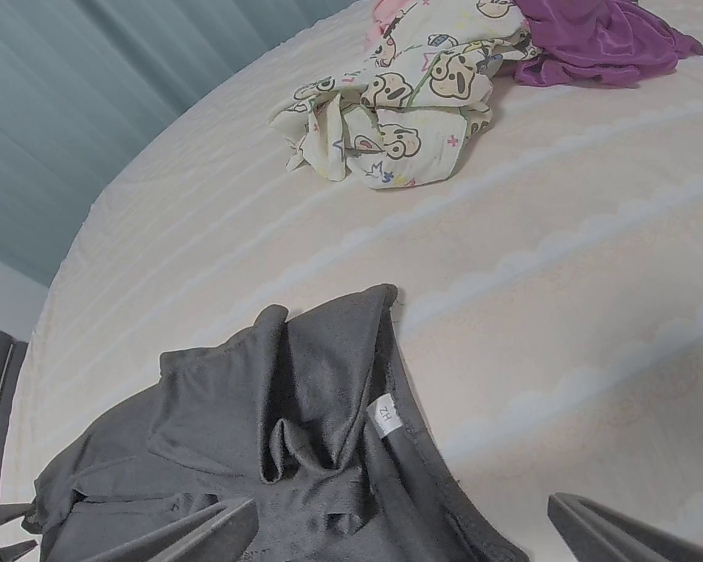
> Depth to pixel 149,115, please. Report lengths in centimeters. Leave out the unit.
133.2
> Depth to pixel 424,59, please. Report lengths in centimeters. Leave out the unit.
22.3
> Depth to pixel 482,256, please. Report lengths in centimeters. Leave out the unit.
18.4
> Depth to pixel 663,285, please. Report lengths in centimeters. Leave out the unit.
12.1
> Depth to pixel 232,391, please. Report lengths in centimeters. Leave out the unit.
20.3
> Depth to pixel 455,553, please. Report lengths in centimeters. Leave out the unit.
9.9
